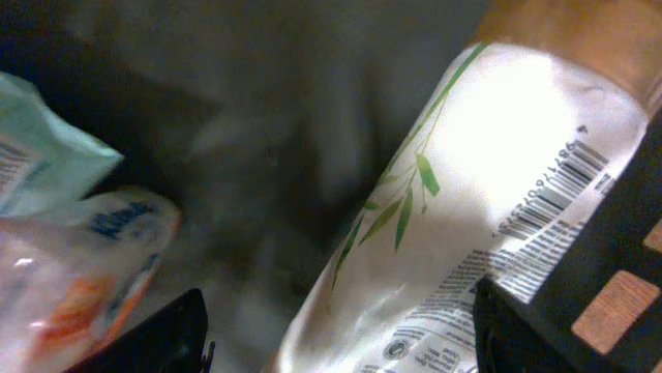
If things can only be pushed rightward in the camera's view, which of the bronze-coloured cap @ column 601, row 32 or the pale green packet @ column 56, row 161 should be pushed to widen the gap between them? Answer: the bronze-coloured cap
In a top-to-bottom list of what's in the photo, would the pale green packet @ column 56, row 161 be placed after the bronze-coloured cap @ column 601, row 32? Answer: yes
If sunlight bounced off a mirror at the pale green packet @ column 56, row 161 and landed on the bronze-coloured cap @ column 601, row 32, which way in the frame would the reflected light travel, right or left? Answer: right
